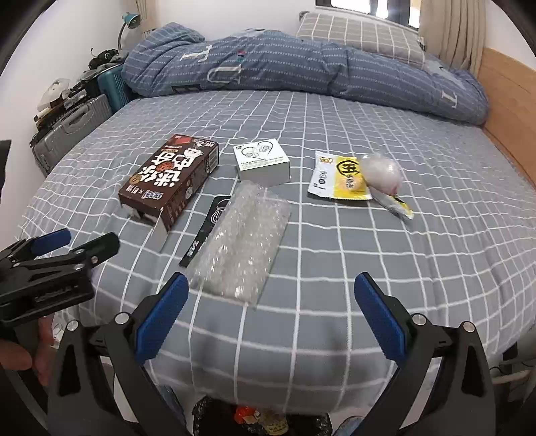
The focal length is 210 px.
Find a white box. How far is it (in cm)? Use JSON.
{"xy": [263, 161], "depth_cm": 28.0}
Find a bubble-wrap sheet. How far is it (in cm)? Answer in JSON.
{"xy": [241, 248], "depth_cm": 19.5}
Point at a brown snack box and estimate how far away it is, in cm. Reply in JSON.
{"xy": [171, 181], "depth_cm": 24.5}
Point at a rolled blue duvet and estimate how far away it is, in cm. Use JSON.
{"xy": [302, 67], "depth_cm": 58.9}
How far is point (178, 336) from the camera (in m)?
0.16
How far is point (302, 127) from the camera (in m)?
0.45
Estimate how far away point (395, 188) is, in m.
0.26
